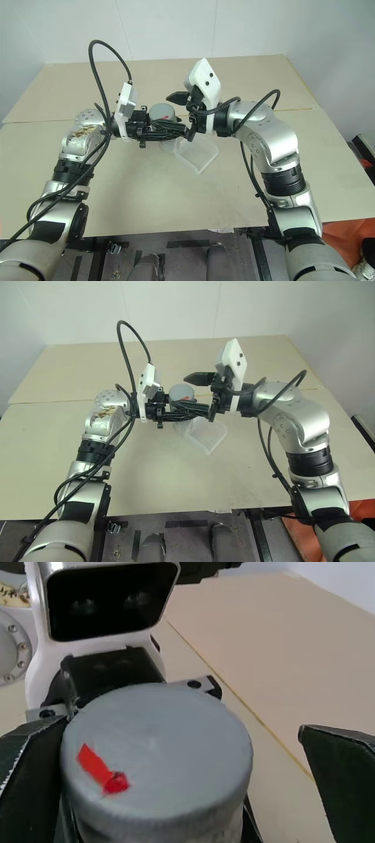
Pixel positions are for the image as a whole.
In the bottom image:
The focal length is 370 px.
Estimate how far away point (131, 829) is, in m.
0.07
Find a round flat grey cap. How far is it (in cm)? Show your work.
Location: (157, 749)
Edge pixels: (61, 765), (245, 796)
Apparent size = √((245 - 61)² + (796 - 765)²) = 187 px
Actual size ≈ 4.2 cm
Depth = focal length × actual size / apparent size = 370 × 4.2 / 187 = 8.3 cm
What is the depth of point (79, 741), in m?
0.09
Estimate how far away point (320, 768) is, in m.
0.09
